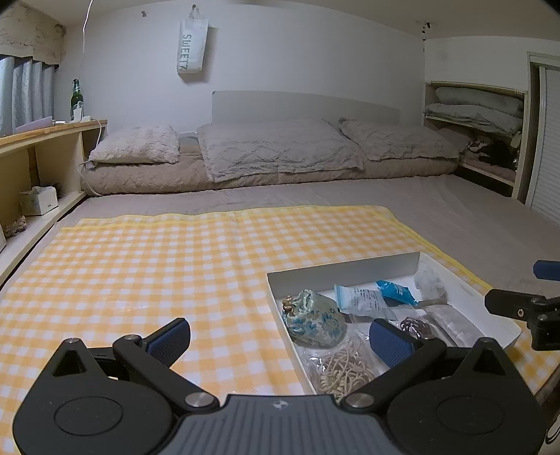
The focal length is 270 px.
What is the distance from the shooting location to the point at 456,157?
1364mm

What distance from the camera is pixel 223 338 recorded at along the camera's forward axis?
0.343 m

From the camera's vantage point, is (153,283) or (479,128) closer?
(153,283)

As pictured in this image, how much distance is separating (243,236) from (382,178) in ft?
2.929

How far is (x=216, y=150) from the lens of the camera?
1083mm

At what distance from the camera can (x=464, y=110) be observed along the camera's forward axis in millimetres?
1255

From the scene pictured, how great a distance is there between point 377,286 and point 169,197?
786 millimetres

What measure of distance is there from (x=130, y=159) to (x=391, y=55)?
1.636m

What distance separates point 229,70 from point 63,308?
1315 mm

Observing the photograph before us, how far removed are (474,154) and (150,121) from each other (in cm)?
192.5

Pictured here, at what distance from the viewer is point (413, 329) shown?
328 millimetres

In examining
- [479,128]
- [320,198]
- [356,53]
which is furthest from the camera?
[356,53]

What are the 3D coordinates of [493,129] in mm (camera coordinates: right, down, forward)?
(1163, -585, 1085)

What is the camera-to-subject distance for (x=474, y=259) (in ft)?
1.868

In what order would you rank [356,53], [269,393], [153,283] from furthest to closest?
1. [356,53]
2. [153,283]
3. [269,393]

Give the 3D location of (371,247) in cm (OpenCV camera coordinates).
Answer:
(21.8, 4.5, 62.5)

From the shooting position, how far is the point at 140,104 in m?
1.168

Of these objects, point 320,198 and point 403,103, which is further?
point 403,103

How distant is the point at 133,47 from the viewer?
3.340ft

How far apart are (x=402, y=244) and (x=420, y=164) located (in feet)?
2.958

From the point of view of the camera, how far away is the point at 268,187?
3.495 feet

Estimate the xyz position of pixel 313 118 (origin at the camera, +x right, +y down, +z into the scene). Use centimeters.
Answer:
(18.0, -60.3, 140.5)

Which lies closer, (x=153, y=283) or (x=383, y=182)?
(x=153, y=283)
